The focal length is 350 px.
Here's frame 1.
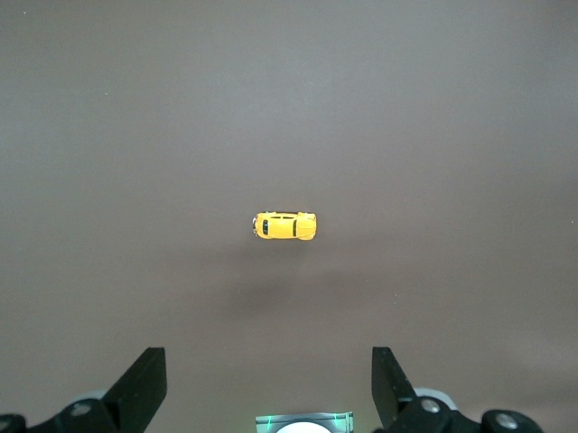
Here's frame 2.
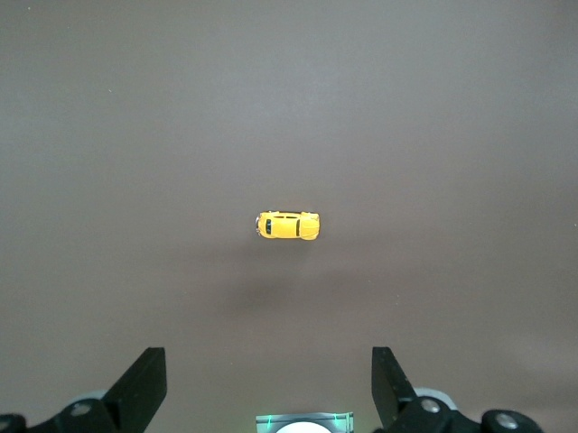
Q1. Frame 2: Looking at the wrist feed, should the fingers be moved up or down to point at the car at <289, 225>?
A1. up

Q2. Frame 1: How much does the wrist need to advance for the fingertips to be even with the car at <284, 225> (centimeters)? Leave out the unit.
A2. 43

